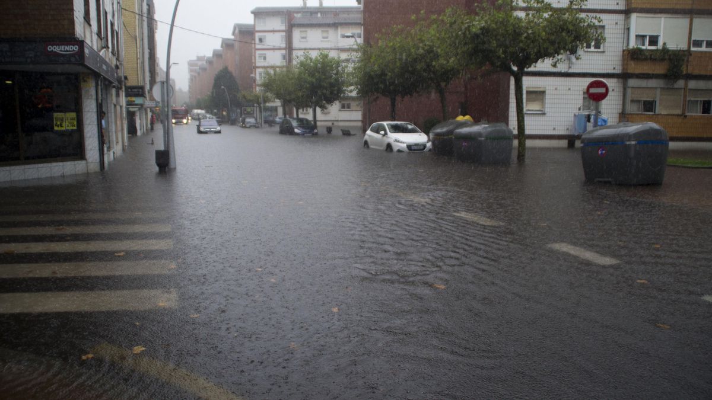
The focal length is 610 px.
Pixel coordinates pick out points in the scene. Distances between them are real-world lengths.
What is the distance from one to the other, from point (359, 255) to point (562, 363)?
3210 millimetres

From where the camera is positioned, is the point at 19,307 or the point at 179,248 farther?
the point at 179,248

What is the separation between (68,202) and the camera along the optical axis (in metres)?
11.0

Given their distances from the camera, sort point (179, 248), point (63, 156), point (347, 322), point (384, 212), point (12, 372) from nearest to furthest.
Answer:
point (12, 372), point (347, 322), point (179, 248), point (384, 212), point (63, 156)

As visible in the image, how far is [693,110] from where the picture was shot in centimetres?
3055

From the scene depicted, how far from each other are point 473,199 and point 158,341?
803 centimetres

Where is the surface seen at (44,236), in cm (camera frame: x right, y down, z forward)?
(-389, 46, 769)

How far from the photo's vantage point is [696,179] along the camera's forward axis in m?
14.6

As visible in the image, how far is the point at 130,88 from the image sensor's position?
4309cm

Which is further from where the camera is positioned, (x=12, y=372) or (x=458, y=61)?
(x=458, y=61)

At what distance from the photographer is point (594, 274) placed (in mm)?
5871

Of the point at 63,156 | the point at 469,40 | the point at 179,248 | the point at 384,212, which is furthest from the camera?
the point at 469,40

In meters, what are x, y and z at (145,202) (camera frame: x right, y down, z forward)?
(-3.78, 0.04, 11.03)

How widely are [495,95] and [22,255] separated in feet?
93.5

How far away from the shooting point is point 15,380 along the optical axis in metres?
3.52

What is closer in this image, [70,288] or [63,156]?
[70,288]

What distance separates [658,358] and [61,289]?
4721 millimetres

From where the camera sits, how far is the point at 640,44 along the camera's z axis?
1185 inches

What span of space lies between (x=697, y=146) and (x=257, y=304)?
31.1m

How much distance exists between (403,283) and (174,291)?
6.64ft

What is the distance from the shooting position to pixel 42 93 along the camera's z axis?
15695 millimetres

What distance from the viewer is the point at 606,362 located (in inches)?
150

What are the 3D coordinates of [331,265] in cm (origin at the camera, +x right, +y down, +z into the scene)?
(-25, 66, 625)
